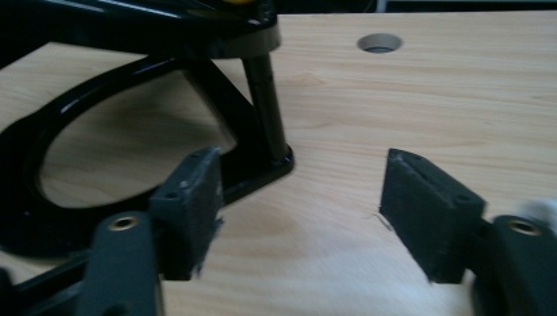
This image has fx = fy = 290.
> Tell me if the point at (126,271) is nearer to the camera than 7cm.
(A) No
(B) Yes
B
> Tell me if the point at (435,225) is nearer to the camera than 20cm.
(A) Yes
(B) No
A
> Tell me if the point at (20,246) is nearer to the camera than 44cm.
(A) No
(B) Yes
B
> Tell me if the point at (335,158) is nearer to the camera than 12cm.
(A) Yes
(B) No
B
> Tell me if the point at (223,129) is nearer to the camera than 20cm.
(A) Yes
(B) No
B
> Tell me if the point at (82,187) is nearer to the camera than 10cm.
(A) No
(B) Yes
A
